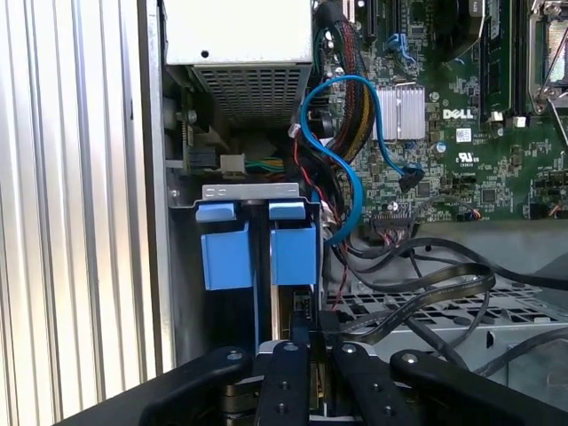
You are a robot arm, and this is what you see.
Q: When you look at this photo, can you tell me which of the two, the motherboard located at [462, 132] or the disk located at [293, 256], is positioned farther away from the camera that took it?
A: That would be the motherboard.
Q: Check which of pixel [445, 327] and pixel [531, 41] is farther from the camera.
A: That would be pixel [531, 41].
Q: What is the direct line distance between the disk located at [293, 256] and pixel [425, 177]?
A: 18.7 cm or so.
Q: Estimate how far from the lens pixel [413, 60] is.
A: That's 28.9 cm.
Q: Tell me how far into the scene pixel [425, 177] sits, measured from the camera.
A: I'd say 29.8 cm.
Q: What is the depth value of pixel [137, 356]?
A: 32.4 cm.
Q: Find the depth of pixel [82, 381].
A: The depth is 32.3 cm.
